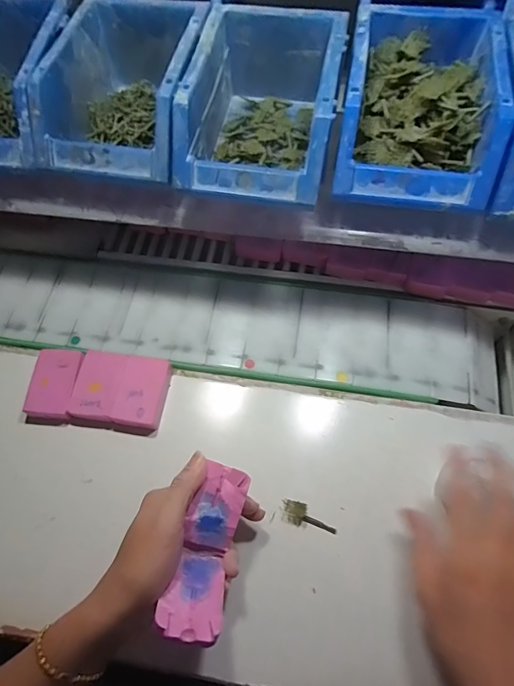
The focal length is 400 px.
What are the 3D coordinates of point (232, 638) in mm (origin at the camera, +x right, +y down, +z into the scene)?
(-21, 242, 306)

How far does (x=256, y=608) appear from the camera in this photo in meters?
0.320

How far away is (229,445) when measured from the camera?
0.767m

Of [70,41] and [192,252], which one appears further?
[192,252]

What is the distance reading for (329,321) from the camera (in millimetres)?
440

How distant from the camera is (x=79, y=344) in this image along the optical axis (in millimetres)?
431

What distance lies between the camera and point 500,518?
275 millimetres

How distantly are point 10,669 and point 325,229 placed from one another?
42.2cm

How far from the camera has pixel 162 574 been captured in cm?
26.3

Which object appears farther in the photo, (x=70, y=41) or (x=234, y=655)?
(x=70, y=41)

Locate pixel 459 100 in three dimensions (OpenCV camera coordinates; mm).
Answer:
(165, -196, 354)

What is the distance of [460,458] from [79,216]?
398 mm

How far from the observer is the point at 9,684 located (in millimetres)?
252

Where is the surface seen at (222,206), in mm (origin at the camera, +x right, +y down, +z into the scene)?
(-34, -125, 389)

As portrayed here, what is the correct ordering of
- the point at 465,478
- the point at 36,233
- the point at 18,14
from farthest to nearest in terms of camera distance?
the point at 36,233 > the point at 18,14 > the point at 465,478

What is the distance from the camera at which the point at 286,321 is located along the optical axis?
443 millimetres

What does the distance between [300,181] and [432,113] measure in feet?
0.410

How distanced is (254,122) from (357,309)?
0.216 meters

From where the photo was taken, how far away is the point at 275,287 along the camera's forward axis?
46.8cm

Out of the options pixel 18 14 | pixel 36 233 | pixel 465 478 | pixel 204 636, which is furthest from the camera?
pixel 36 233

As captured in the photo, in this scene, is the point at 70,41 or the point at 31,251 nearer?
the point at 70,41

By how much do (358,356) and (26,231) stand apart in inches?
17.08

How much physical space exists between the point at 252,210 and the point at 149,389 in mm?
198
